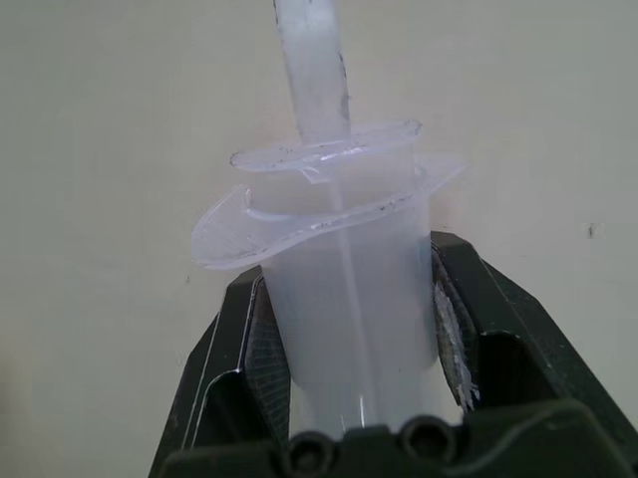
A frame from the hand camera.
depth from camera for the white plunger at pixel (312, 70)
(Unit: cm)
7.7 centimeters
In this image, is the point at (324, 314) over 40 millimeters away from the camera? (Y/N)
Y
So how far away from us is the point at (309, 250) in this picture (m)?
0.072 meters
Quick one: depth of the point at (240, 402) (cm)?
6.5 centimeters
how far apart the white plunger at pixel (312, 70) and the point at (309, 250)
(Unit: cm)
3.6 centimeters
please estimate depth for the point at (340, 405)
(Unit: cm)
8.1 centimeters
